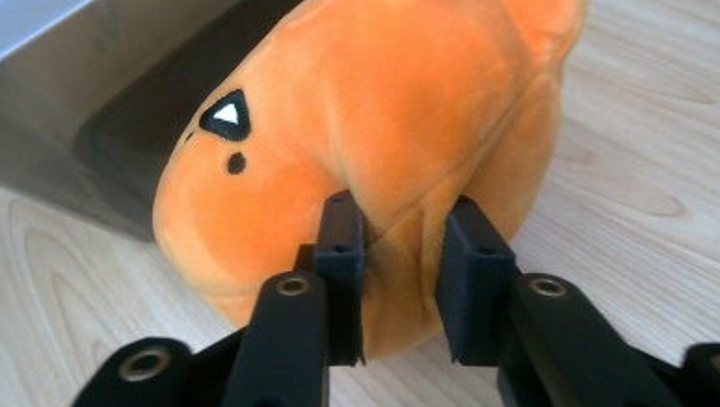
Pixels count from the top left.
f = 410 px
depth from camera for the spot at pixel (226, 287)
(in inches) Approximately 4.2 inches.
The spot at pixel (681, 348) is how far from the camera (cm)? 15.2 centimeters or so.
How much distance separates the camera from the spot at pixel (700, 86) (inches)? 8.0 inches.
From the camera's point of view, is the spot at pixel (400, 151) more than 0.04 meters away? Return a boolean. True
